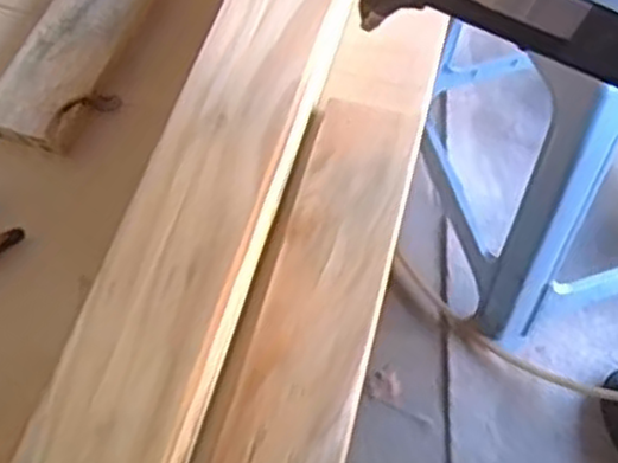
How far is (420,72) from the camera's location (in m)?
0.564

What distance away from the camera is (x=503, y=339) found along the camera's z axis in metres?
1.103

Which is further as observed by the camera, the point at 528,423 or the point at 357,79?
the point at 528,423

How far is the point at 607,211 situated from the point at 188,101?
794mm

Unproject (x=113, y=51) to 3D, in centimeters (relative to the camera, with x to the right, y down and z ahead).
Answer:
(-13.0, -12.0, 57.2)

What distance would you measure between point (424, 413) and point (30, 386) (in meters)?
0.680

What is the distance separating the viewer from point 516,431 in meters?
1.061

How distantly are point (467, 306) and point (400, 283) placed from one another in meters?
0.094

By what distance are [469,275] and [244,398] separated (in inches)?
29.06

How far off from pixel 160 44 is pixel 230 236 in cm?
19.9

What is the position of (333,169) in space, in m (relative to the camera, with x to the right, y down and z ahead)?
(0.015, -0.037, 0.518)

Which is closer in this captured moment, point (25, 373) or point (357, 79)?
point (25, 373)

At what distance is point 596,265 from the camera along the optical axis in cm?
113.2

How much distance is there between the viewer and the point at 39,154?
0.545 metres

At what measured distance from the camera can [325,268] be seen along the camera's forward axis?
479 mm

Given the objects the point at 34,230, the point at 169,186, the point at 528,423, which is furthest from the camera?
the point at 528,423

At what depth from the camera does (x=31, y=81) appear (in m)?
0.555

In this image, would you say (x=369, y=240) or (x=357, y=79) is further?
(x=357, y=79)

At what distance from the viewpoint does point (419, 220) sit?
1219 millimetres

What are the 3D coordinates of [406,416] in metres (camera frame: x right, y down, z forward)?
(0.120, 0.227, 1.078)

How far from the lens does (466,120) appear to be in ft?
4.036

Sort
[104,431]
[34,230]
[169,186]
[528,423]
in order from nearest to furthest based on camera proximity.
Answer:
[104,431], [169,186], [34,230], [528,423]

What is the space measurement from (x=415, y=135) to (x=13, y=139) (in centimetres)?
25.1
